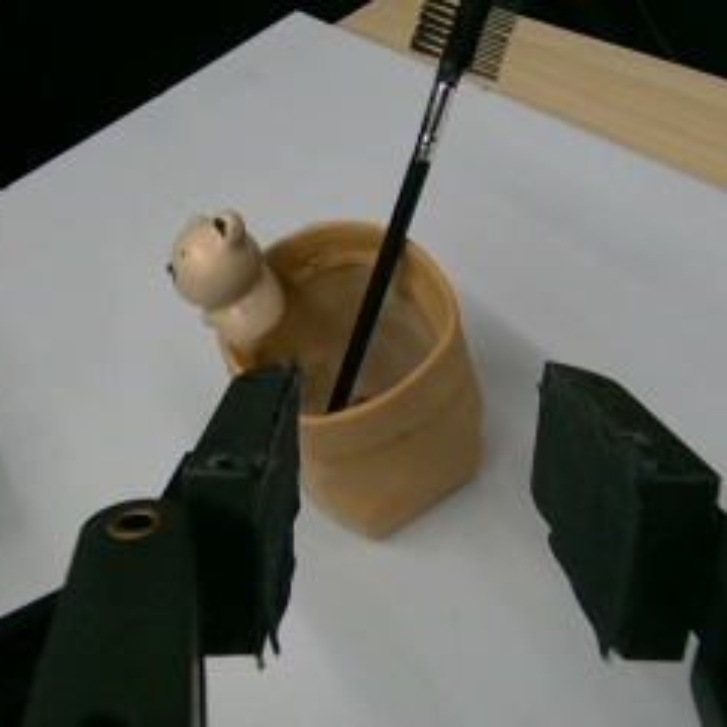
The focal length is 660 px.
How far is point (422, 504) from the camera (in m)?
0.216
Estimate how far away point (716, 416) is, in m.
0.217
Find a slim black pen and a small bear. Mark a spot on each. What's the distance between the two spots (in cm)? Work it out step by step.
Slim black pen: pixel (449, 77), depth ≈ 17.2 cm
Small bear: pixel (222, 280), depth ≈ 18.3 cm
Difference in the image plane ≈ 8.1 cm
Depth difference = 18.3 - 17.2 = 1.1 cm
Total distance = sqrt(difference in the image plane^2 + depth difference^2) = sqrt(8.1^2 + 1.1^2) = 8.2 cm
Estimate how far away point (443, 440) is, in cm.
19.4
